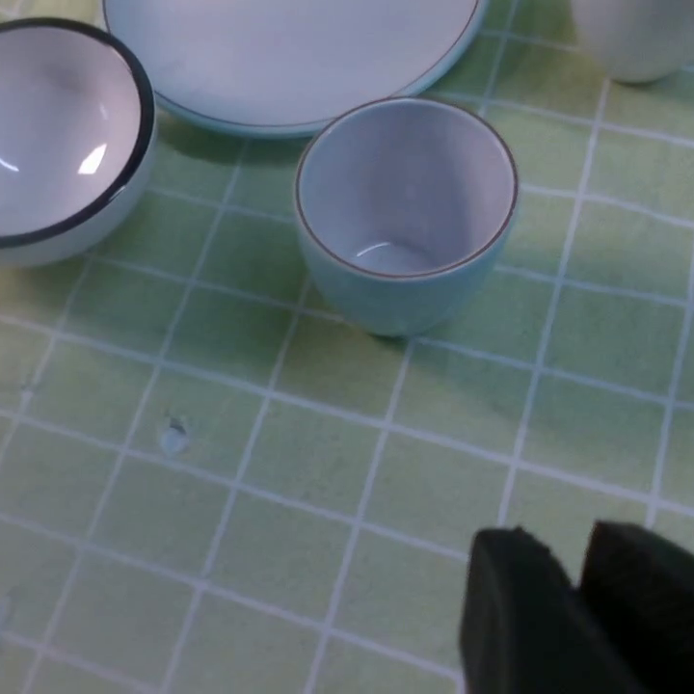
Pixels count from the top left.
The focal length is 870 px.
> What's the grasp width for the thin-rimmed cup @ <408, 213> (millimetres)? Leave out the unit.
73
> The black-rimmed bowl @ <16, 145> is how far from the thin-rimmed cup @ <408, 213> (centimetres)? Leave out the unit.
17.2
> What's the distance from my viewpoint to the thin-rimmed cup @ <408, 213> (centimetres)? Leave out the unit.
34.9
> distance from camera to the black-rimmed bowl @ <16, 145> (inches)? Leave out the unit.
15.1
